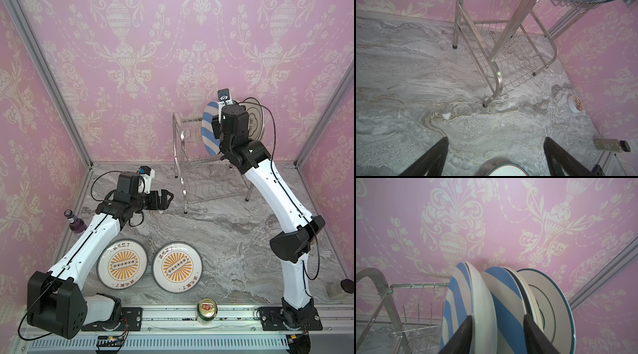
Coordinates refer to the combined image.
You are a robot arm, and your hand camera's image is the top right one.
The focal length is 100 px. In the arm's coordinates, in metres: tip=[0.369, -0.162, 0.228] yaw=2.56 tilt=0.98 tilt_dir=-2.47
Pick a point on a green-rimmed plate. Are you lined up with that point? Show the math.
Green-rimmed plate: pixel (506, 169)
Going straight down, the gripper lands at: (461, 139)
Error right in the picture: about 0.131 m
Error up in the picture: about -0.073 m
Picture right, in the arm's axes = (cos(yaw), sin(yaw)) = (cos(2.56), sin(2.56)) = (-0.836, 0.549)
Picture up, in the arm's axes = (-sin(yaw), cos(yaw)) = (-0.549, -0.836)
Move = error right * picture right + error up * picture up = 0.131 * (-0.836, 0.549) + (-0.073) * (-0.549, -0.836) = (-0.069, 0.133) m
New position = tip + move = (0.369, -0.162) + (-0.069, 0.133) = (0.300, -0.029) m
Length of the move = sqrt((-0.069)^2 + 0.133^2) = 0.150 m
Lined up (within 0.02 m)? 0.150 >= 0.02, so no
